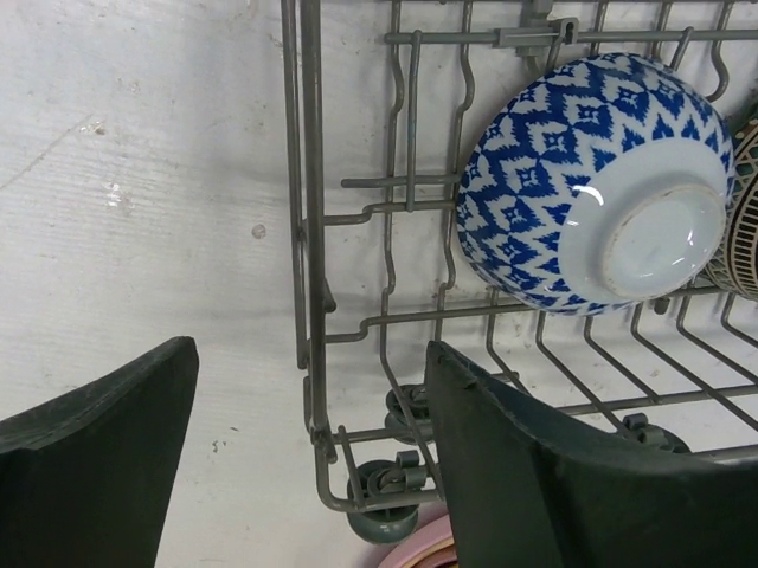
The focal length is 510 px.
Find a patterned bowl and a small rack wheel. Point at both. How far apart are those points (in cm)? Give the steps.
Patterned bowl: pixel (593, 195), depth ≈ 18.4 cm
Small rack wheel: pixel (384, 525), depth ≈ 19.4 cm
Offset across the image ≈ 14.4 cm
Depth offset = 19.4 − 18.4 = 1.0 cm
Distance = √(offset across the image² + depth offset²) = √(14.4² + 1.0²) = 14.4 cm
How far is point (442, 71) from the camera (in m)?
0.213
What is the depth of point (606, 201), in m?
0.183
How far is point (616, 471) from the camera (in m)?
0.053
